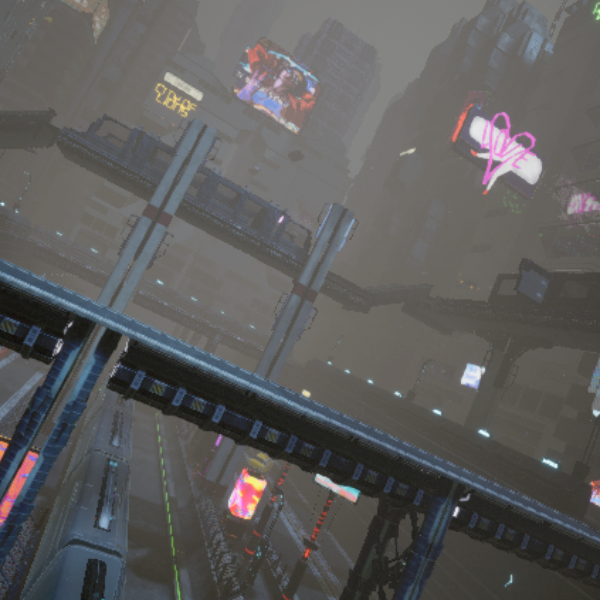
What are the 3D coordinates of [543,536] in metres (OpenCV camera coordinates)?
(9.54, 9.26, 18.99)

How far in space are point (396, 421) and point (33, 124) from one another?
130ft

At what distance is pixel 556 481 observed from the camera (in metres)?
28.5

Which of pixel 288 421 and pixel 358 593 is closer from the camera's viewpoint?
pixel 288 421

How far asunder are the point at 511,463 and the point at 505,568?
621cm

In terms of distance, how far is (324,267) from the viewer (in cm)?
4044

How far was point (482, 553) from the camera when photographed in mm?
30047

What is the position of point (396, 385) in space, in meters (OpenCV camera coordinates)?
(15.35, 13.51, 75.21)

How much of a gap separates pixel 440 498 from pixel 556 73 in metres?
77.2

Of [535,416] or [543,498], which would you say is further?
[535,416]

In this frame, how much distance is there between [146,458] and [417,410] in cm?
2520

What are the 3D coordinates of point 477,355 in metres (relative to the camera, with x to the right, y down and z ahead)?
(23.61, 7.22, 62.85)

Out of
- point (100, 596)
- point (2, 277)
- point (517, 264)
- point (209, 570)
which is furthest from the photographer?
point (517, 264)

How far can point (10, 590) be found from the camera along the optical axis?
1833cm

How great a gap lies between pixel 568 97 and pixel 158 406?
74.9m

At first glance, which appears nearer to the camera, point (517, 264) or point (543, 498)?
point (543, 498)

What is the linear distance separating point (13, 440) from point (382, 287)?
134 feet

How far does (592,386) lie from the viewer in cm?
3988

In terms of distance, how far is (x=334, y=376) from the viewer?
58.0 meters

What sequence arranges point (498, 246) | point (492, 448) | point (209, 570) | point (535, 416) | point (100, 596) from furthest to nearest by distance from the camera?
point (498, 246) > point (535, 416) > point (492, 448) > point (209, 570) > point (100, 596)

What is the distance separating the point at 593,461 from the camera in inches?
1527

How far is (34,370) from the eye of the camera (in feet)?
155

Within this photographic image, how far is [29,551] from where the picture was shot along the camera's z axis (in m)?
19.6
